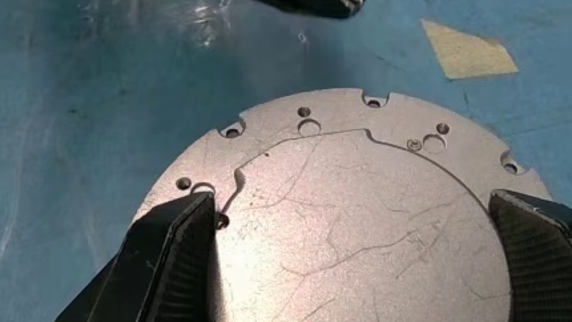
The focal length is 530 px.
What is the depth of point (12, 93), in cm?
17.5
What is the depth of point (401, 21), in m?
0.19
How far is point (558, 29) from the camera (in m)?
0.18
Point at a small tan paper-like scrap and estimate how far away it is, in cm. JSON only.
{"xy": [467, 56], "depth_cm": 17.8}
